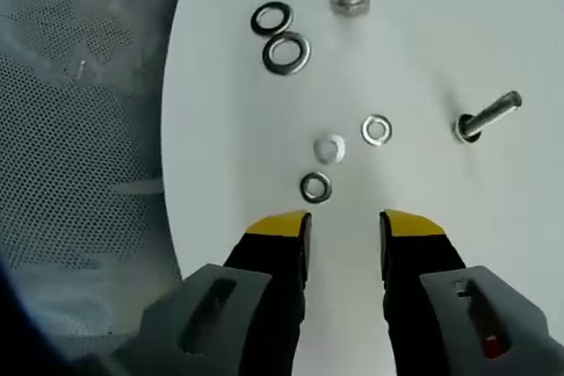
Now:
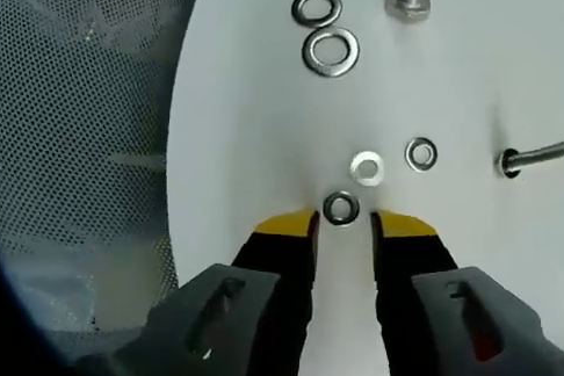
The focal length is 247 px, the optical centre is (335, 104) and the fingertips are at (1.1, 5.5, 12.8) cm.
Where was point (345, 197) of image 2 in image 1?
[317, 177]
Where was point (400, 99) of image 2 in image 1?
[352, 84]
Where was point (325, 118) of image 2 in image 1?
[289, 111]
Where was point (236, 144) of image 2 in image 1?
[218, 148]
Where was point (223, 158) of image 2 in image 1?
[209, 163]
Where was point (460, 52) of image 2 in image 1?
[404, 34]
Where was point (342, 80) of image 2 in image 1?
[300, 76]
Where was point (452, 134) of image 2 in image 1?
[404, 107]
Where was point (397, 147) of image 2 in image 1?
[354, 126]
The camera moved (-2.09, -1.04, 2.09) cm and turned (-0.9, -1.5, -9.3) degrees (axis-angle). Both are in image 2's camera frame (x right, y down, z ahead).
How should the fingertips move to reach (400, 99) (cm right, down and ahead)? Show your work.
Match in image 1: (352, 84)
Lens distortion: small
Without the rotation = (352, 84) rotated by (0.9, 1.5, 9.3) degrees = (362, 84)
Shift in x = 362 - 400 = -38 px
Pixels from centre = 362 - 335 = 27 px
Depth = (focal length · move right - pixels from centre · move ahead) / shift = (247 · (-2.09) - 27 · 2.09) / (-38) = (-516.23 - 56.43) / (-38) = -572.66 / (-38) = 15.1 cm
Right of the camera ≈ 4.1 cm
Down from the camera ≈ -0.4 cm
From the fingertips = (right, down, depth) - fingertips = (4.1, -0.4, 15.1) - (1.1, 5.5, 12.8) = (3.0, -5.9, 2.3) cm
Between the fingers? no
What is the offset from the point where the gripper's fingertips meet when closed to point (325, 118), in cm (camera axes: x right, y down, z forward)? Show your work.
Match in image 1: (289, 111)
Lens distortion: small
Without the rotation = (289, 111) rotated by (0.9, 1.5, 9.3) degrees = (295, 100)
Shift in x = 295 - 325 = -30 px
Pixels from centre = 295 - 335 = -40 px
Depth = (focal length · move right - pixels from centre · move ahead) / shift = (247 · (-2.09) - (-40) · 2.09) / (-30) = (-516.23 - (-83.6)) / (-30) = -432.63 / (-30) = 14.4 cm
Right of the camera = (x - centre x) · depth / focal length = (325 - 335) · 14.4 / 247 = -0.6 cm
Down from the camera = (y - centre y) · depth / focal length = (118 - 104) · 14.4 / 247 = 0.8 cm
From the fingertips = (right, down, depth) - fingertips = (-0.6, 0.8, 14.4) - (1.1, 5.5, 12.8) = (-1.7, -4.7, 1.6) cm
Between the fingers? no
